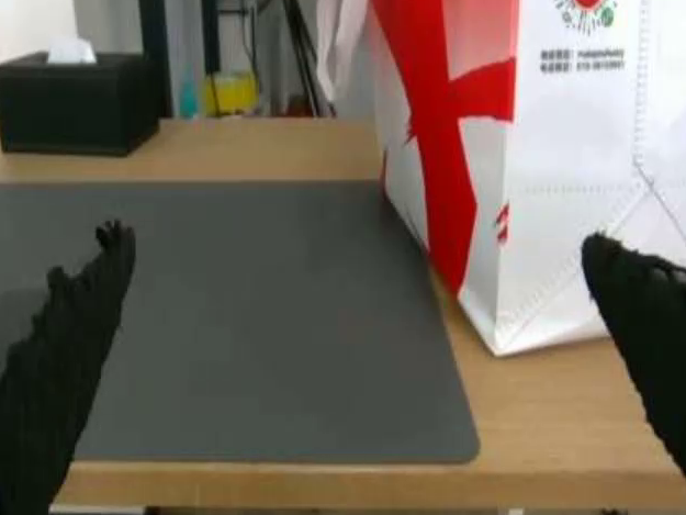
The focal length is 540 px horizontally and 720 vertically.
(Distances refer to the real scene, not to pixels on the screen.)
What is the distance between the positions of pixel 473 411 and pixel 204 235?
315 mm

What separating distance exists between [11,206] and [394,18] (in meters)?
0.482

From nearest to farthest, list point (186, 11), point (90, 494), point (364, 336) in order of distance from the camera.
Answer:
point (90, 494), point (364, 336), point (186, 11)

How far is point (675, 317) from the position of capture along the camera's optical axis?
10.3 centimetres

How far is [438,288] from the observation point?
19.21 inches

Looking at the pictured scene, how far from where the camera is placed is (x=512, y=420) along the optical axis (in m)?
0.371

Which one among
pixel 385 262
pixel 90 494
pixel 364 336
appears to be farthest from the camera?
pixel 385 262

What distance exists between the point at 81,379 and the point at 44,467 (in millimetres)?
15

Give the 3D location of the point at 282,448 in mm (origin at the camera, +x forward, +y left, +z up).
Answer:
(346, 40, -93)

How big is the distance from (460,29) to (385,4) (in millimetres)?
78

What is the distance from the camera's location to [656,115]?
0.378 meters

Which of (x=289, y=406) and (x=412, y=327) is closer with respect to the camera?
(x=289, y=406)

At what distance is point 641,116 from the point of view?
37.6cm

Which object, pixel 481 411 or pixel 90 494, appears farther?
pixel 481 411

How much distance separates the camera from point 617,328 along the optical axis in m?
0.120

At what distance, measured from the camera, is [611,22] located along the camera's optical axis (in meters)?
0.357

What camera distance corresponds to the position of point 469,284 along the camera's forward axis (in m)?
0.415

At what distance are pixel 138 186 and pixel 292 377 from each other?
1.209ft

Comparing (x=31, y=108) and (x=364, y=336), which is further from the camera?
(x=31, y=108)

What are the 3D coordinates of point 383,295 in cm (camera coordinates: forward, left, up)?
(47.9, -3.5, -2.6)

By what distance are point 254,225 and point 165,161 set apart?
0.223 m

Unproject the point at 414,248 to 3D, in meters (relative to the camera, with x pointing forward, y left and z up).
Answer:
(0.546, -0.071, 0.006)

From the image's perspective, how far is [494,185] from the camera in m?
0.379
